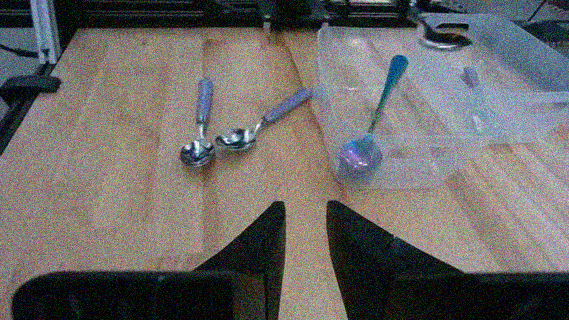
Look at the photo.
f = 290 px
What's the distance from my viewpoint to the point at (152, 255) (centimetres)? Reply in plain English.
The depth is 23.0 centimeters.

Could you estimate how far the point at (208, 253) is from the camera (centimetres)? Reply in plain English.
Approximately 23.5 centimeters.

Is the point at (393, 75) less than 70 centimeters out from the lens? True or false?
true

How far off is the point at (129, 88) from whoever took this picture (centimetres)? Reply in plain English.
37.0 centimeters, roughly.

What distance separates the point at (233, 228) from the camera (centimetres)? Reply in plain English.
Roughly 25.2 centimeters.

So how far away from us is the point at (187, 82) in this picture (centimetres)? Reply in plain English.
It's roughly 38.8 centimeters from the lens.

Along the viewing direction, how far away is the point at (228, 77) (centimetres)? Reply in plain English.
About 40.4 centimeters.

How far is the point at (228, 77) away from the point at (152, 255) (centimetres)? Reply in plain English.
Just about 26.2 centimeters.

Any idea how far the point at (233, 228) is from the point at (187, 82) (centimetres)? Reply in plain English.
Just about 23.1 centimeters.

